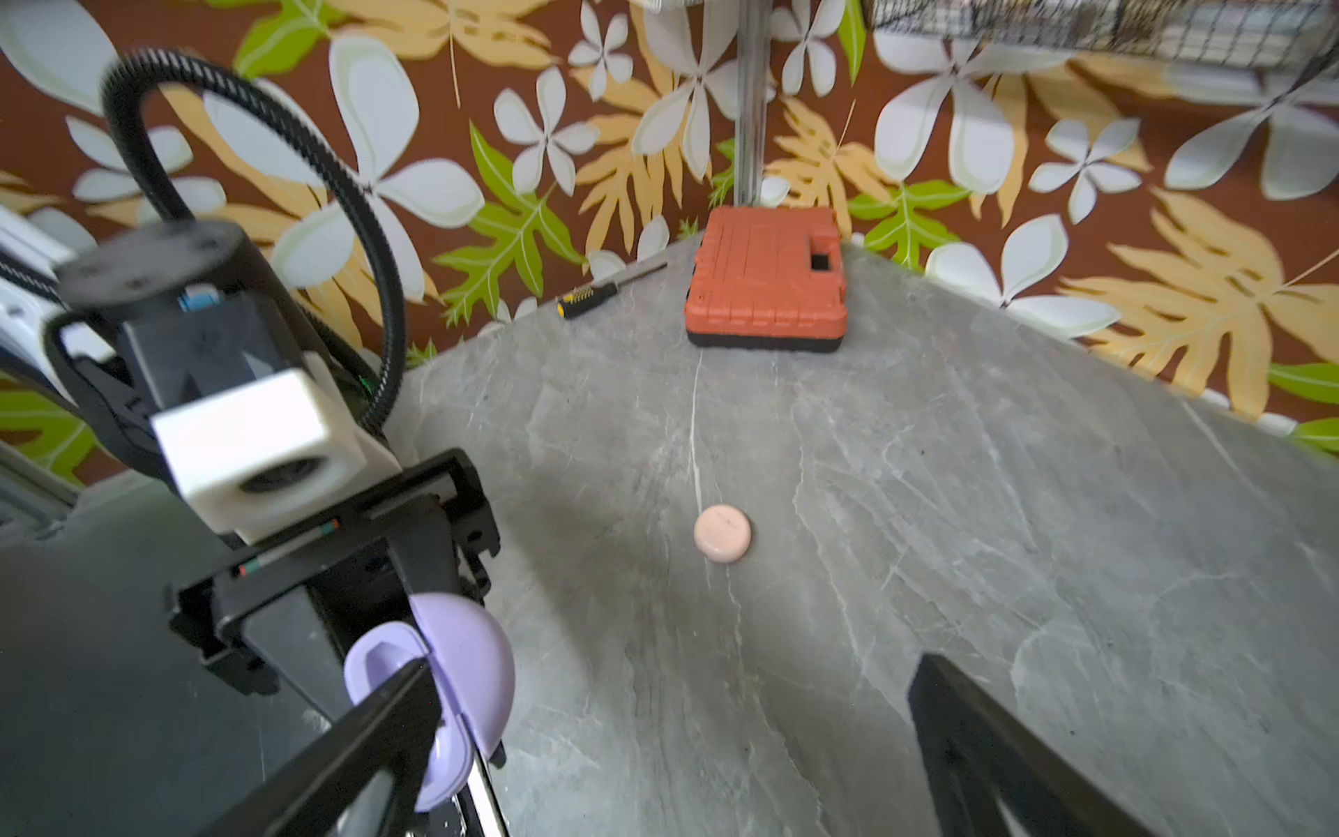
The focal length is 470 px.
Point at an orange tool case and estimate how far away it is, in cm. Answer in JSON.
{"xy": [769, 280], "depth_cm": 58.5}
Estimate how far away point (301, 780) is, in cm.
6.3
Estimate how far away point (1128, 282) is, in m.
0.512
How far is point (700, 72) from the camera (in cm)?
72.8
